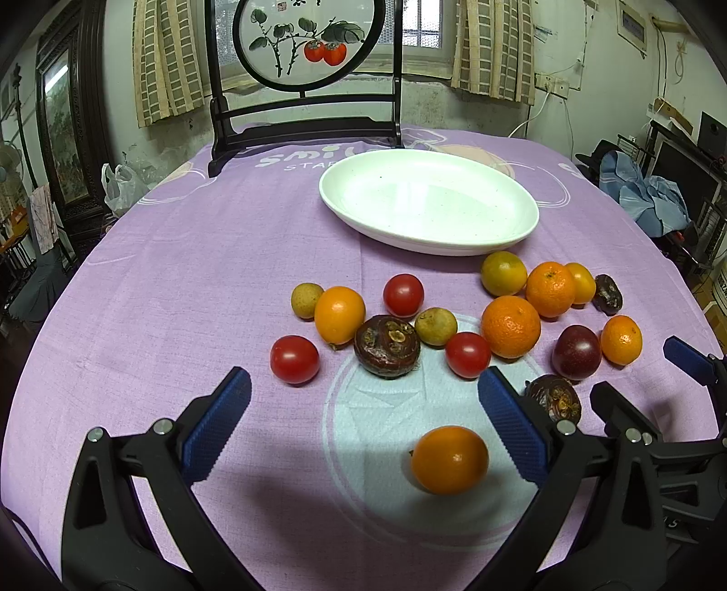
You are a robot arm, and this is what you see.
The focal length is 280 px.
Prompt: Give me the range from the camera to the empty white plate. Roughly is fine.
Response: Approx. 13 inches

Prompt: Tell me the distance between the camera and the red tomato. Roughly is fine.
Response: Approx. 6 inches

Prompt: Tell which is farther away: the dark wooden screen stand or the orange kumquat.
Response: The dark wooden screen stand

